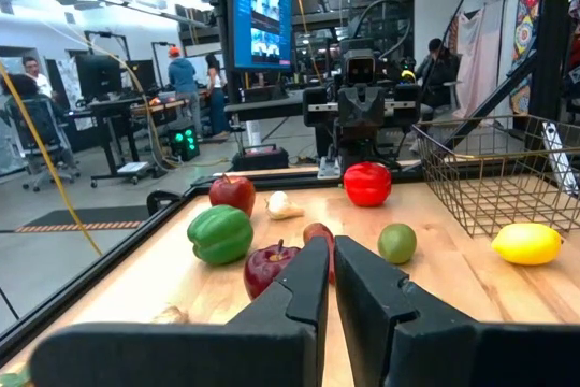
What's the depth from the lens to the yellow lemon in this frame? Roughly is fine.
Measured from the camera, the yellow lemon is 0.40 m away.
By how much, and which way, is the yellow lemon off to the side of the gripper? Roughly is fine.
Compared with the fingertips, the yellow lemon sits off to the side by 0.25 m right.
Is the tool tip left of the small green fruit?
Yes
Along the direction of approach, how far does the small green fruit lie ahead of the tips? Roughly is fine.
The fingertips would draw level with the small green fruit after a forward move of 0.30 m.
